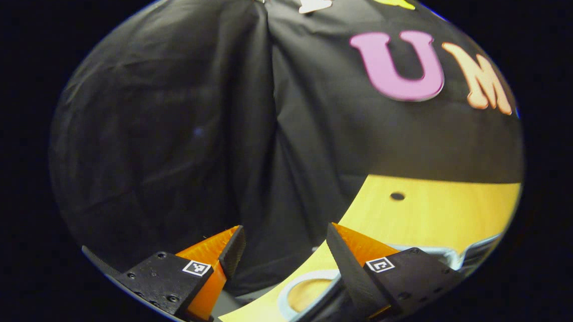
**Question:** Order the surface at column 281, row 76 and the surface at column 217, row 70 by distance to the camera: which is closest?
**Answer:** surface at column 217, row 70

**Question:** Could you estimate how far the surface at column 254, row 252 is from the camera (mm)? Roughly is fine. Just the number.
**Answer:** 663

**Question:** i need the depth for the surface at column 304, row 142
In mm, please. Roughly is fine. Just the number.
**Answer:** 662

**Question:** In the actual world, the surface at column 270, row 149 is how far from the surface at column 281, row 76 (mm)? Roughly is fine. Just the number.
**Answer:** 366

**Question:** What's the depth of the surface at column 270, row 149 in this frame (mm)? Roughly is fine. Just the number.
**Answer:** 682

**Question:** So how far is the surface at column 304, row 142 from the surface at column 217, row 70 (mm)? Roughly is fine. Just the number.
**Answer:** 502

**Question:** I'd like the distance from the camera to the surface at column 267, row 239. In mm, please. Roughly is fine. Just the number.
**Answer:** 695

